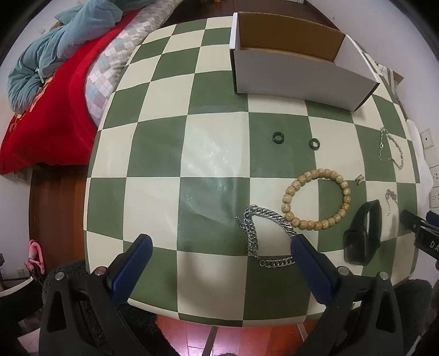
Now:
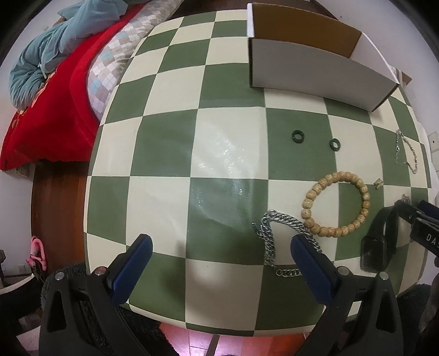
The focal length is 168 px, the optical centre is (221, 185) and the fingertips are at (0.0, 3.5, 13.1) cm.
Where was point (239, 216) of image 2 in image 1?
[223, 211]
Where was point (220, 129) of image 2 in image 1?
[207, 133]
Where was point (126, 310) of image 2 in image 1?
[124, 304]
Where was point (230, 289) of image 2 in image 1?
[218, 279]
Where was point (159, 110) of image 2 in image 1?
[152, 116]
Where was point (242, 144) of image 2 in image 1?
[226, 146]
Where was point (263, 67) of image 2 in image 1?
[245, 75]
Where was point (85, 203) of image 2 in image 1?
[85, 203]
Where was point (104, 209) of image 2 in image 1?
[103, 208]
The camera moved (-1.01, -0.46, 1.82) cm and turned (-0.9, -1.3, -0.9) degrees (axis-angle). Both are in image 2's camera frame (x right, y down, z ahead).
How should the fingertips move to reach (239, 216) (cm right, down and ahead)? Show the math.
Match in image 1: (223, 211)
Lens distortion: too large to triangulate
Depth: about 15.1 cm
Right of the camera = (x - centre x) * depth / focal length = (239 - 221) * 15.1 / 168 = 1.6 cm
Down from the camera = (y - centre y) * depth / focal length = (216 - 185) * 15.1 / 168 = 2.8 cm
From the fingertips = (right, down, depth) - fingertips = (1.6, 2.8, 15.1) - (0.0, 3.5, 13.1) = (1.6, -0.7, 2.0) cm
Between the fingers? no
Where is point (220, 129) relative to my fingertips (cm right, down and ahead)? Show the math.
Match in image 1: (207, 133)
Lens distortion: small
With the camera's turn undone = (207, 133) rotated by (0.9, 1.3, 0.9) degrees = (212, 130)
Parallax in x = 212 - 220 = -8 px, too small to triangulate
Depth: about 16.7 cm
Right of the camera: about -0.1 cm
Down from the camera: about -5.8 cm
From the fingertips = (right, down, depth) - fingertips = (-0.1, -5.8, 16.7) - (0.0, 3.5, 13.1) = (-0.1, -9.3, 3.6) cm
Between the fingers? no
